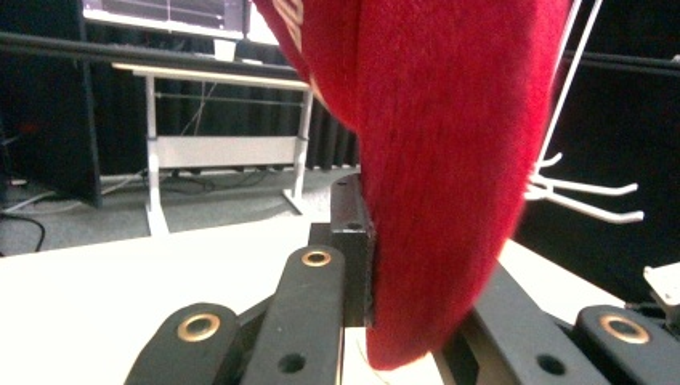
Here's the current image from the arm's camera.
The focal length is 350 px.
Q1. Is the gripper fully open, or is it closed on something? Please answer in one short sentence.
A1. The gripper appears to be closed on an item between its fingers.

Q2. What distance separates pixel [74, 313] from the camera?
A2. 33.2 centimetres

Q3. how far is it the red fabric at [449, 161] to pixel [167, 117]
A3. 183.9 centimetres

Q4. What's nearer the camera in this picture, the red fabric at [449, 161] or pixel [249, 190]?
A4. the red fabric at [449, 161]

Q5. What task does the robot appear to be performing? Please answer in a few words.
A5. Handling a fabric item

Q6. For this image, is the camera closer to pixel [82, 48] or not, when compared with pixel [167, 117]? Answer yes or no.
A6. yes

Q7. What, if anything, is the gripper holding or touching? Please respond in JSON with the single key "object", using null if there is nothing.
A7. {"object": "red fabric item"}

